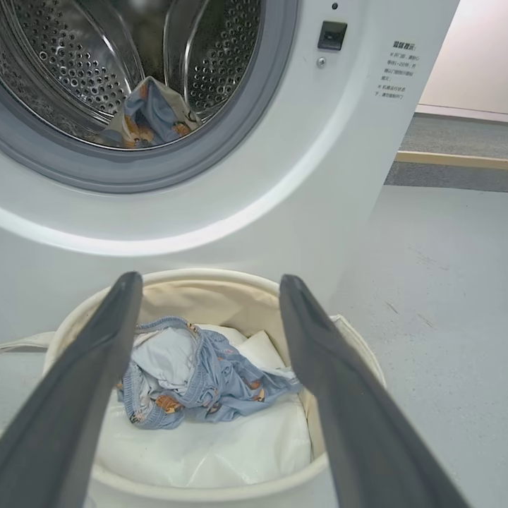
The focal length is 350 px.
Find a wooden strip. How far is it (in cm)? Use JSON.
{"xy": [419, 157], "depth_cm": 109.0}
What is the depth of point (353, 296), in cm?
74.4
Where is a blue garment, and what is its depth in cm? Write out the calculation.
Position in the image: (231, 390)
Endpoints: (201, 329), (214, 422)
Apparent size = √((214 - 201)² + (422 - 329)²) = 94 px
True size ≈ 10.4 cm
Distance from the camera = focal length × true size / apparent size = 350 × 10.4 / 94 = 38.7 cm
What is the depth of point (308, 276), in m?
0.478
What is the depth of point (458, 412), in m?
0.554
